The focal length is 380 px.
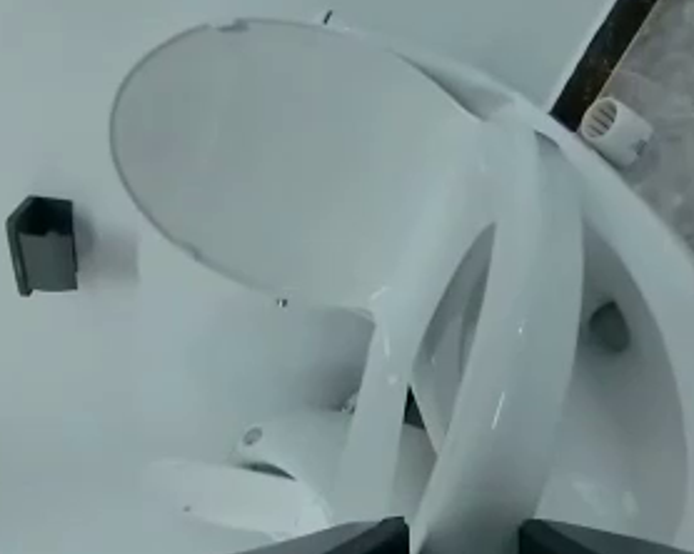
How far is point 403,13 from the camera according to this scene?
2.055 feet

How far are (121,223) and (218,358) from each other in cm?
43.3

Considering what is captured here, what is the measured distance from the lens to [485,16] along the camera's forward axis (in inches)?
24.80

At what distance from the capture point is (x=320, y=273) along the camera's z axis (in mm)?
539

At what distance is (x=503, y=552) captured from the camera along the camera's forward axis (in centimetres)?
8.4

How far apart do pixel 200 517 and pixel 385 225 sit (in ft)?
3.176

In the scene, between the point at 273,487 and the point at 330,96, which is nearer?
the point at 330,96

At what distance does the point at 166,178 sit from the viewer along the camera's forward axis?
0.492 meters

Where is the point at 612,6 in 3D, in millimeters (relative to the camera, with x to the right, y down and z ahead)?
(506, -613, 601)

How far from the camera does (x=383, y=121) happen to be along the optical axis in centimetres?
42.3

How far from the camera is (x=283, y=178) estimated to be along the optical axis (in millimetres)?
479

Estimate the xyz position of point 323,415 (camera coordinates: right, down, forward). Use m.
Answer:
(-0.070, 0.342, 0.924)

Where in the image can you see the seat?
[500,345]

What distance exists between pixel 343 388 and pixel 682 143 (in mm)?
1119

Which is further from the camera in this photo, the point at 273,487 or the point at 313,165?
the point at 273,487

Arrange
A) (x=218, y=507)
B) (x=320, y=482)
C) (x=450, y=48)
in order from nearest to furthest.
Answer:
(x=450, y=48)
(x=320, y=482)
(x=218, y=507)

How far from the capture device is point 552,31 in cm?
64.2

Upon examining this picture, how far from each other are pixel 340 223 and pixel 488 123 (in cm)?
21.7
